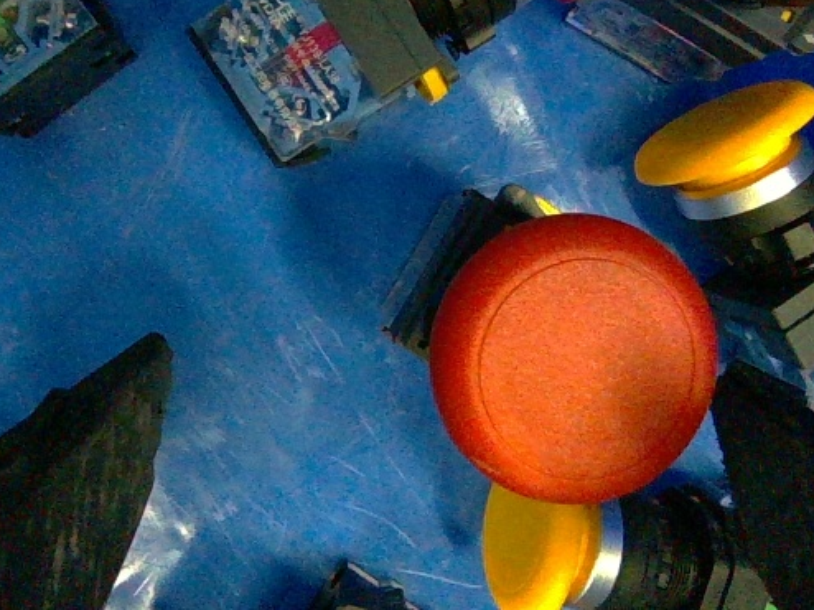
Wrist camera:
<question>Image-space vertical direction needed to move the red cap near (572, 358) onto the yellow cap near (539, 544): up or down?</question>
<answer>Down.</answer>
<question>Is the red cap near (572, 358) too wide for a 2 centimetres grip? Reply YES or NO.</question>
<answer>YES.</answer>
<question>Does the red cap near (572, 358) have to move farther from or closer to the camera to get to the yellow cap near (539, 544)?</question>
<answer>Farther.</answer>
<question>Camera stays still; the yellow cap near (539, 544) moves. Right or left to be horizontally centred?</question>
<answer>Left.</answer>
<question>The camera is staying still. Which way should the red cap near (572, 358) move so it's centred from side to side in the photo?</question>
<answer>Left.</answer>
